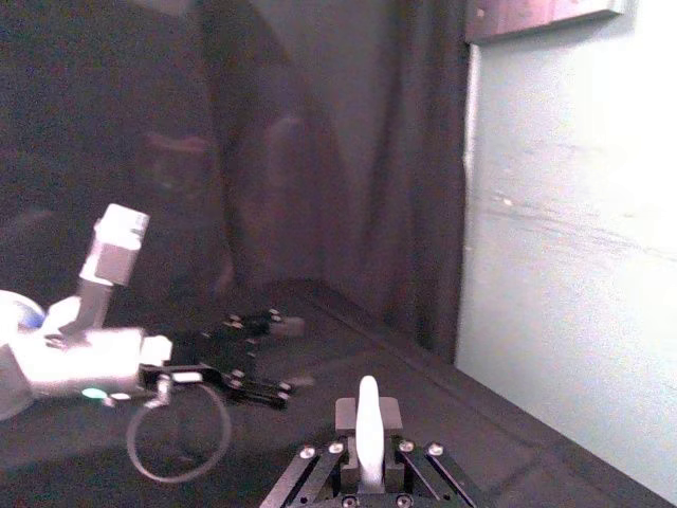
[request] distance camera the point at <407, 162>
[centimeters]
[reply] 85.6 cm
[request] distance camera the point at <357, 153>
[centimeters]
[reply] 84.4 cm
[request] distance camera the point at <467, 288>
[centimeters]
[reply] 92.9 cm
